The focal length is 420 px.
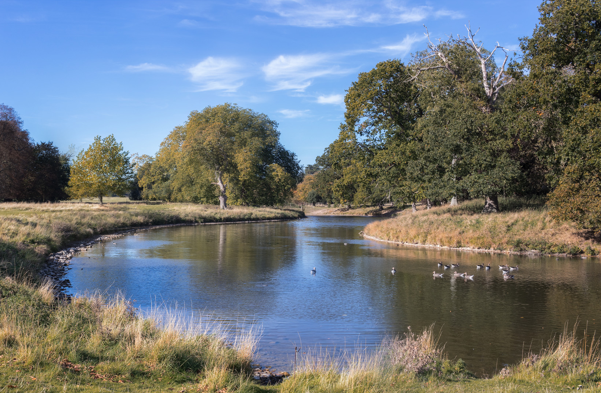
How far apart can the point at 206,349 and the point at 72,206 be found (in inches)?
1814

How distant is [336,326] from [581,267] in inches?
588

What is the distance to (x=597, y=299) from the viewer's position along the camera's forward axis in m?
14.3

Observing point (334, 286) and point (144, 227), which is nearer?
point (334, 286)

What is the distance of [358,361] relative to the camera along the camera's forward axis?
7.15 metres

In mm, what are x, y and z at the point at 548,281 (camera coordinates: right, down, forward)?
(9994, 3430, 17037)

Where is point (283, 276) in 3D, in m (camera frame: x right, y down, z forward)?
(-0.74, 3.61, 18.98)

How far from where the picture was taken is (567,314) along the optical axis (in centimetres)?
1253

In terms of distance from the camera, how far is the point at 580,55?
19.5 metres

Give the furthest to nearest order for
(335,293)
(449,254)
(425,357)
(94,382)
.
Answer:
(449,254) > (335,293) > (425,357) > (94,382)

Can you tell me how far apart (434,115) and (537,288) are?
17.5 meters

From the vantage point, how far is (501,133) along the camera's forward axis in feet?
90.9

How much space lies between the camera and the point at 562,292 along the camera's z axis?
50.1 ft

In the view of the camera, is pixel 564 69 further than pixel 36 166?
No

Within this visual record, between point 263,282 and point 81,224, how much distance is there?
23027mm

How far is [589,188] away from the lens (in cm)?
2048

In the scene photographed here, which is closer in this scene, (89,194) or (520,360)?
(520,360)

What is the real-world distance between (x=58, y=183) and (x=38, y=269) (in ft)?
184

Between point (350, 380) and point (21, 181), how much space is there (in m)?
62.0

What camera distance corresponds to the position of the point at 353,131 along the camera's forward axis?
37107 mm

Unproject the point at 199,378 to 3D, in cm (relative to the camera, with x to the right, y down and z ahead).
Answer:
(-166, 301, 696)

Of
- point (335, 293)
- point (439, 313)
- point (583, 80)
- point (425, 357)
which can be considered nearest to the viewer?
point (425, 357)

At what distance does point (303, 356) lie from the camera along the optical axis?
9085 mm
